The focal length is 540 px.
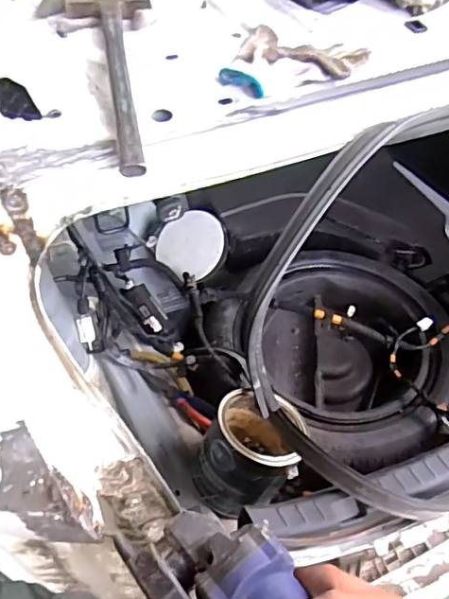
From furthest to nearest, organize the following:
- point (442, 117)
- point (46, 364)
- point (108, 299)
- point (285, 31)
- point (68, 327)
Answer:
point (108, 299) → point (68, 327) → point (285, 31) → point (442, 117) → point (46, 364)

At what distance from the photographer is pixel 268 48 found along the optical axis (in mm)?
659

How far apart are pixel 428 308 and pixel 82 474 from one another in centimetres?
96.8

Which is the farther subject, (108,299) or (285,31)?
(108,299)

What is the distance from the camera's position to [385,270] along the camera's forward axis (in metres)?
1.268

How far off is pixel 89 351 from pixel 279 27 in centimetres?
62.6

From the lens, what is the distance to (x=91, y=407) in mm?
465

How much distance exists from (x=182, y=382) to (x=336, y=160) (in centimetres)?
60.9

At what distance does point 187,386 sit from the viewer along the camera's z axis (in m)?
1.075

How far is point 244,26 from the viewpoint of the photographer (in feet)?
2.425

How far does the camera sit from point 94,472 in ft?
1.494

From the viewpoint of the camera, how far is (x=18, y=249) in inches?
20.99

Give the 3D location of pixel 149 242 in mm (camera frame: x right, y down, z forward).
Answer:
(-184, -136, 1385)

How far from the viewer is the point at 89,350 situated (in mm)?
1032

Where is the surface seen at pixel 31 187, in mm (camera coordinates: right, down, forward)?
(-179, -102, 533)

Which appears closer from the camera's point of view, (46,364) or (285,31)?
(46,364)

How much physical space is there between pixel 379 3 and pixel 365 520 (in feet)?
2.398

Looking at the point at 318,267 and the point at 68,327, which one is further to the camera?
the point at 318,267

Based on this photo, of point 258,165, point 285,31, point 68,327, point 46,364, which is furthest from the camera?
point 68,327

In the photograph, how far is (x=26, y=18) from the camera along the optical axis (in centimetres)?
73.3

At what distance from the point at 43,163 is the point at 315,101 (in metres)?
0.289

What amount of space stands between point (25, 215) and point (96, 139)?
103 millimetres

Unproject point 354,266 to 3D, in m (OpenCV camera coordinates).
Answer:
(0.311, -0.076, 1.287)
